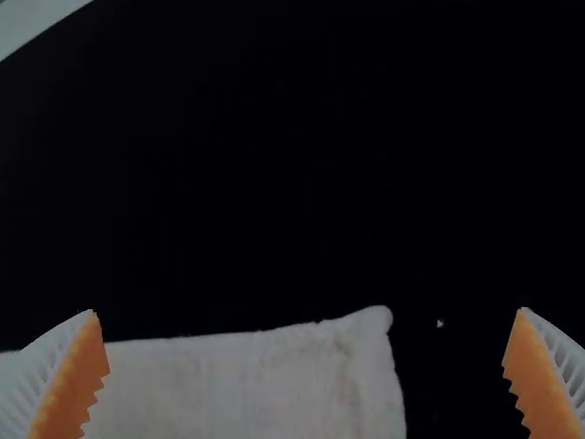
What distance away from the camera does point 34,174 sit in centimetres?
36.5

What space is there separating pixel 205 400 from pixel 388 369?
0.261ft

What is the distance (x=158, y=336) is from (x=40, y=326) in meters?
0.09

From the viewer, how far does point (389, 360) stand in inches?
7.77

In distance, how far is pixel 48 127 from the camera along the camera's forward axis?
1.269ft

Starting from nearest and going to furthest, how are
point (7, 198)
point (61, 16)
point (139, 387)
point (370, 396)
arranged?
point (370, 396) → point (139, 387) → point (7, 198) → point (61, 16)

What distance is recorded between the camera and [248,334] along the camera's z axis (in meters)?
0.23

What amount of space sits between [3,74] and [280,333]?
46.5 centimetres

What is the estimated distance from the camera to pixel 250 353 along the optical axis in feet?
0.73

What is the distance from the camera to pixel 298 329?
0.22m

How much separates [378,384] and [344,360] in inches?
0.66

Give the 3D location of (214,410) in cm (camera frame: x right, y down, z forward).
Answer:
(-3.2, 7.9, 21.9)

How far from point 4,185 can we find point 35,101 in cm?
8.7

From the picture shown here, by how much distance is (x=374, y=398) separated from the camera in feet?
0.63

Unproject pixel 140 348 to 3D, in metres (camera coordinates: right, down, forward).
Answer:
(-0.072, 0.061, 0.250)

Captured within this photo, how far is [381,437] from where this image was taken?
0.18m

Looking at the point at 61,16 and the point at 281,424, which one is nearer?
the point at 281,424

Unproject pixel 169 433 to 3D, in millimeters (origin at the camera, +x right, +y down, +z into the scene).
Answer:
(-54, 93, 222)

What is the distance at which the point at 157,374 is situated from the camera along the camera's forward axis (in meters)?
0.24

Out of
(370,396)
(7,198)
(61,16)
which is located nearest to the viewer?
(370,396)

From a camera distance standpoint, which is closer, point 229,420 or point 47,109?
point 229,420

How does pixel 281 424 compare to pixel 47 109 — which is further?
pixel 47 109

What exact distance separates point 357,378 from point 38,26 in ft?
1.76
